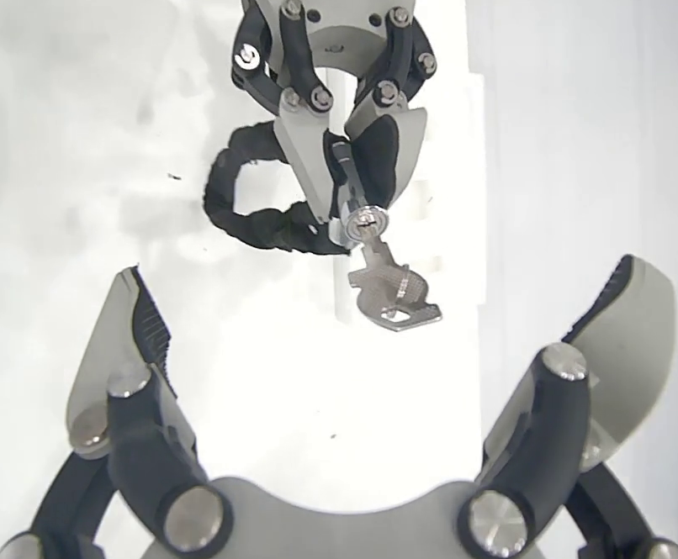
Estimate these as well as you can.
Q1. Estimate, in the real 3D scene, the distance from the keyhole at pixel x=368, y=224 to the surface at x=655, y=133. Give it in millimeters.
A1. 2239 mm

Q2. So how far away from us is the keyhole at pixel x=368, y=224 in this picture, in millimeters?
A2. 159 mm

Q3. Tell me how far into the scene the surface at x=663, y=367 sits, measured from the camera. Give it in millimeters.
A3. 77 mm

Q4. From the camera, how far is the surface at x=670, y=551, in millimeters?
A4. 67 mm

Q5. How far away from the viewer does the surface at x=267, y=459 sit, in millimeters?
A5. 494 mm

